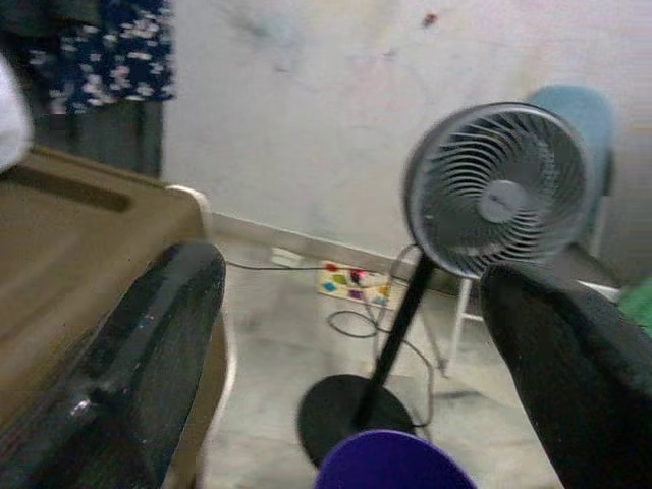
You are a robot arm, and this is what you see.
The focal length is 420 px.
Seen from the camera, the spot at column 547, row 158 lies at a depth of 560 mm.
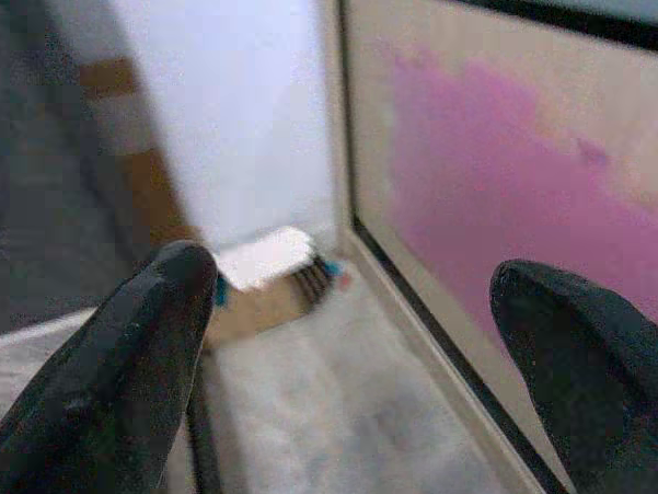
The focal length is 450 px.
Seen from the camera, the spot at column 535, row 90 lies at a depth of 466 mm.
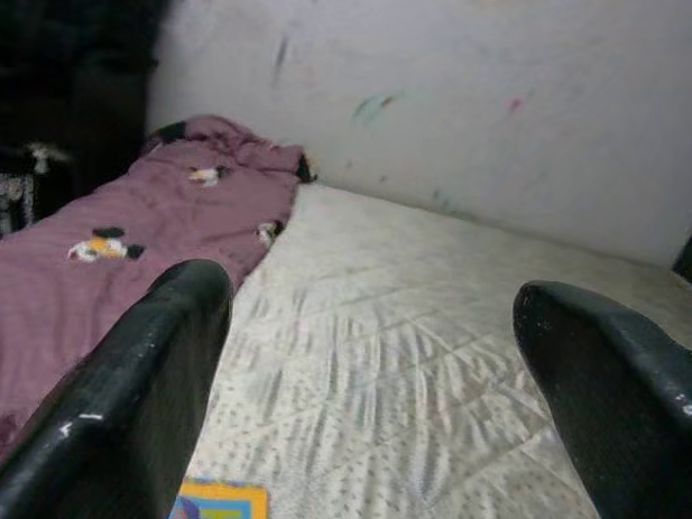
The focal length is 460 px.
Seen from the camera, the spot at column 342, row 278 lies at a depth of 931 mm.
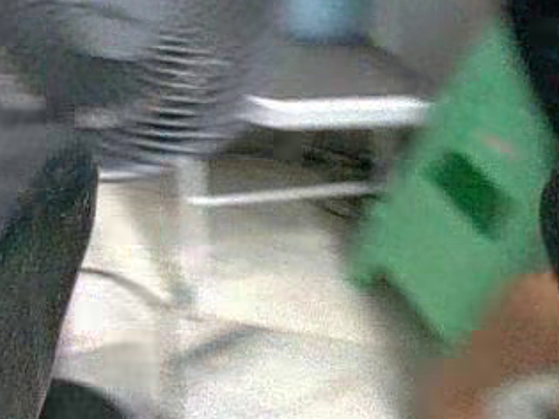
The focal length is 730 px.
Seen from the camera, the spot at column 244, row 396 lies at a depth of 1039 mm.
